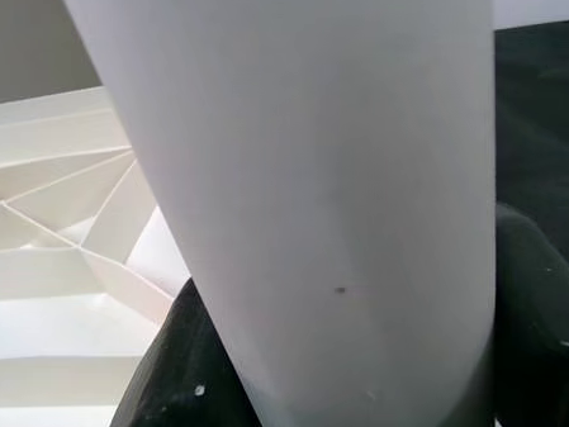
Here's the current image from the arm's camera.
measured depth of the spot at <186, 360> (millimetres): 61
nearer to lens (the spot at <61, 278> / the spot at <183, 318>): spot at <183, 318>
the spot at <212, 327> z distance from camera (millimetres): 66
